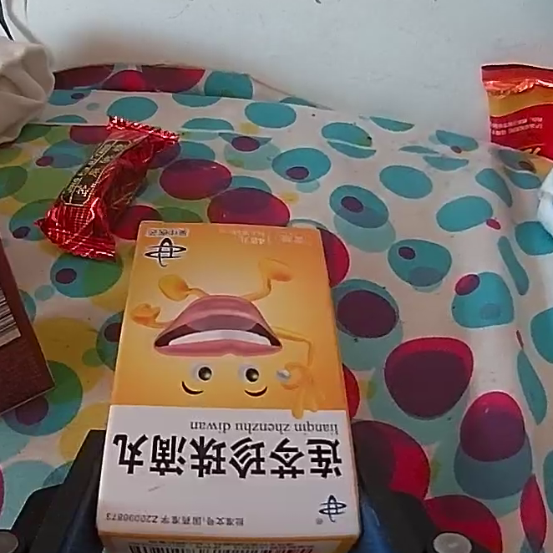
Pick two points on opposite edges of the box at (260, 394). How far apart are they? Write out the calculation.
Actual size ≈ 4.9 cm
Edges: (113, 389), (345, 398)
Size in pixels = √((345 − 113)² + (398 − 389)²) = 232 px
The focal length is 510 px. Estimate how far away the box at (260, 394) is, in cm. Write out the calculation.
Distance from the camera = focal length × actual size ÷ size in pixels = 510 × 4.9 ÷ 232 = 10.8 cm
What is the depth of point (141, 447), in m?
0.098
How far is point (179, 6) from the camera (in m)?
0.217
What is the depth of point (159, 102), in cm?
23.6
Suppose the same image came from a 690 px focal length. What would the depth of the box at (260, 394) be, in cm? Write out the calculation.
Distance from the camera = focal length × actual size ÷ size in pixels = 690 × 4.9 ÷ 232 = 14.6 cm
